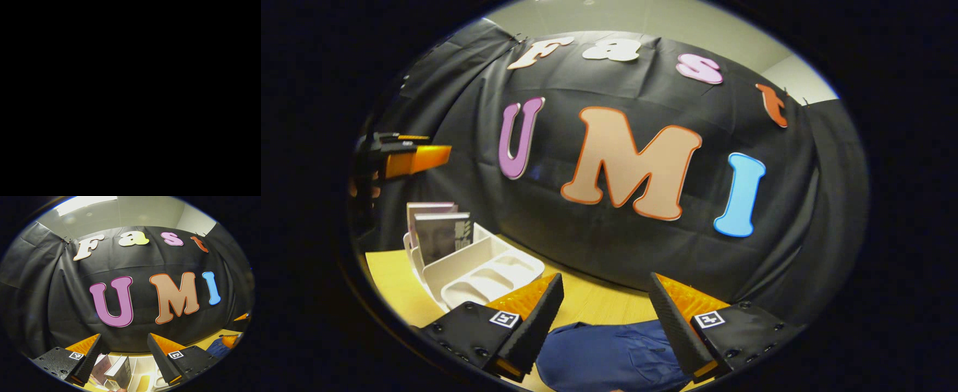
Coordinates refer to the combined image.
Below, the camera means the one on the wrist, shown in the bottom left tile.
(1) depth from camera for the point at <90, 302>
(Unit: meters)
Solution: around 0.522 m
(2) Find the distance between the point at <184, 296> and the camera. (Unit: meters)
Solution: around 0.448 m
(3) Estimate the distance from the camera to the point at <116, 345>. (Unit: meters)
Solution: around 0.499 m
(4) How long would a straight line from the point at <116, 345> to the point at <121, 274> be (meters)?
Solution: around 0.539 m
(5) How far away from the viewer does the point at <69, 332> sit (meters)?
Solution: around 0.439 m
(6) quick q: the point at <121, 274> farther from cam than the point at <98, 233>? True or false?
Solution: false
